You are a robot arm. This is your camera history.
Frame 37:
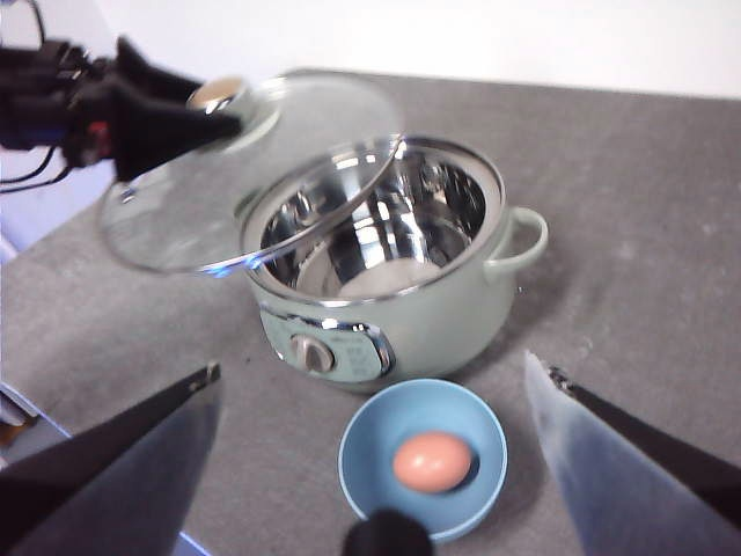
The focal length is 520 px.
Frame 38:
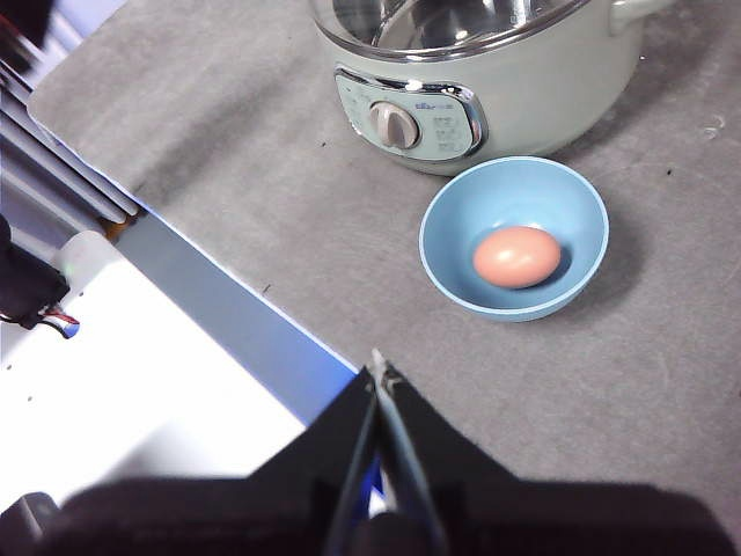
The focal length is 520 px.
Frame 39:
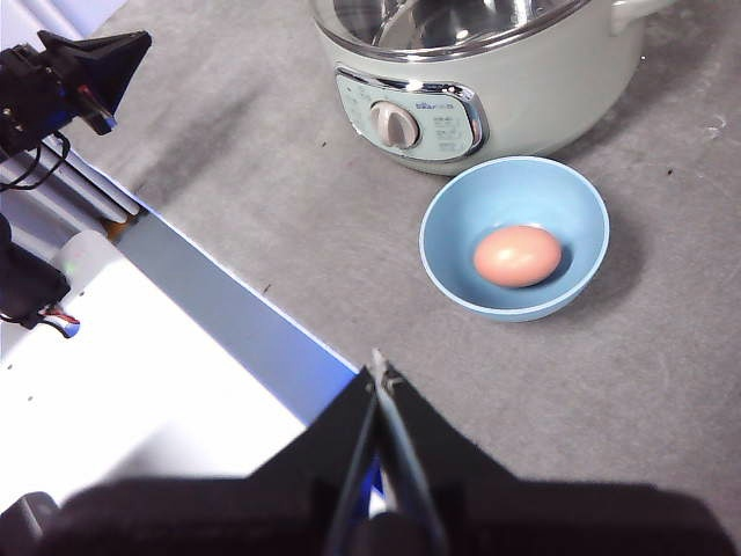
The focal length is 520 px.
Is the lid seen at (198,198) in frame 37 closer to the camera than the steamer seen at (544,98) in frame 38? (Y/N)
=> N
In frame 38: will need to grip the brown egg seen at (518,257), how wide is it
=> approximately 1.7 inches
